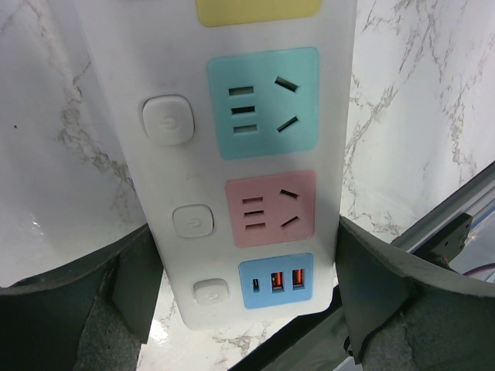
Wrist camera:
[request] For this image, determine the depth of the power strip at (229, 104). [mm] Digits only.
[reply] 94
